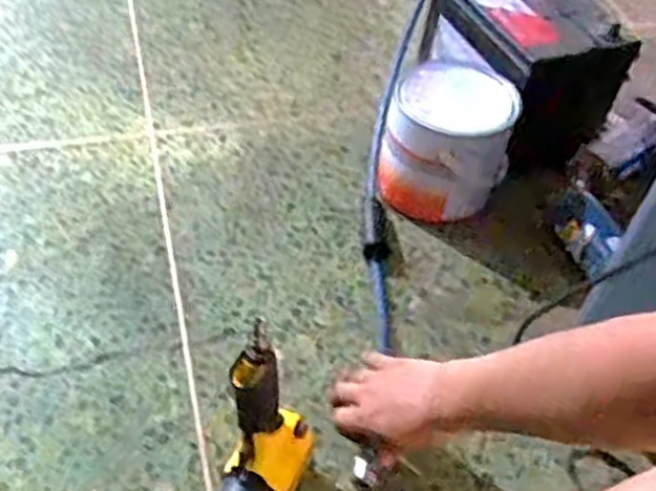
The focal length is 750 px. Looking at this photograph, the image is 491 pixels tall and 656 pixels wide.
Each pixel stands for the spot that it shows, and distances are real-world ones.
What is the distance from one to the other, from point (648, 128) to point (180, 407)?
0.771m

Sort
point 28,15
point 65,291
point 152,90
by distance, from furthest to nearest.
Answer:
point 28,15 → point 152,90 → point 65,291

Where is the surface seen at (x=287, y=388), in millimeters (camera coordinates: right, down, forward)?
(-46, 159, 823)

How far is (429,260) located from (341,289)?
12.4cm

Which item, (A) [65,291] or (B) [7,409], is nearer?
(B) [7,409]

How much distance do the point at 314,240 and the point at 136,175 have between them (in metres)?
0.262

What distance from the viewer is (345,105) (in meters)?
1.172

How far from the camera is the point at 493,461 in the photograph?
0.784 metres

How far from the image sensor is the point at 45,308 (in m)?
0.864

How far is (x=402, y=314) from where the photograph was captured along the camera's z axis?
0.914 metres

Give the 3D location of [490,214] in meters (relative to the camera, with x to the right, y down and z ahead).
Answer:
(0.210, -0.039, 1.017)

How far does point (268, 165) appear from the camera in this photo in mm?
1065

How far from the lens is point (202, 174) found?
40.77 inches

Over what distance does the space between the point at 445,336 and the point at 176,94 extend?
1.816ft

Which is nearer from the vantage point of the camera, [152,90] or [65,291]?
[65,291]

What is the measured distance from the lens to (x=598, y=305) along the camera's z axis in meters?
0.766

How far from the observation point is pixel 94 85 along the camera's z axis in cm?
114.4

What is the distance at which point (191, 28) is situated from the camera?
1252 millimetres

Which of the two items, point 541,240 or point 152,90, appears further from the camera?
point 152,90

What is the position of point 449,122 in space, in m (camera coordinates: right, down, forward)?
(0.144, -0.146, 0.940)

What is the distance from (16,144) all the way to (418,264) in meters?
0.585

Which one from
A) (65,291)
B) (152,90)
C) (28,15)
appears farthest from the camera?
(28,15)

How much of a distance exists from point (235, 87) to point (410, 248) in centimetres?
40.2
